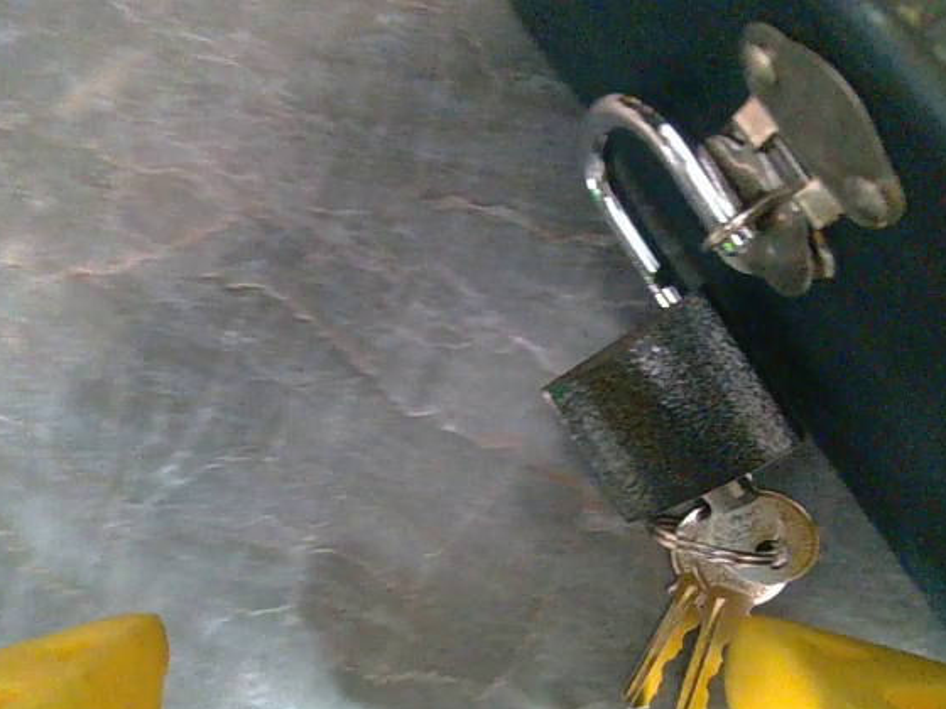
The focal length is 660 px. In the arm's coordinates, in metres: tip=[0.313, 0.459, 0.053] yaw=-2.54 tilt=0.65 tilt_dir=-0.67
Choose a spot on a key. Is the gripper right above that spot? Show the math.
Key: at (772, 519)
Where the gripper would land: (486, 615)
Gap right in the picture ≈ 0.049 m
Gap up in the picture ≈ 0.018 m
Picture right, in the arm's axes = (cos(yaw), sin(yaw)) = (cos(-2.54), sin(-2.54)) = (-0.824, -0.566)
Picture up, in the arm's axes = (-sin(yaw), cos(yaw)) = (0.566, -0.824)
Move = gap right × picture right + gap up × picture up = 0.049 × (-0.824, -0.566) + 0.018 × (0.566, -0.824) = (-0.030, -0.043) m
Goal = tip + move = (0.313, 0.459) + (-0.030, -0.043) = (0.283, 0.416) m
Length of the move = √((-0.030)² + (-0.043)²) = 0.052 m
Lined up (within 0.02 m)? 0.052 ≥ 0.02, so no
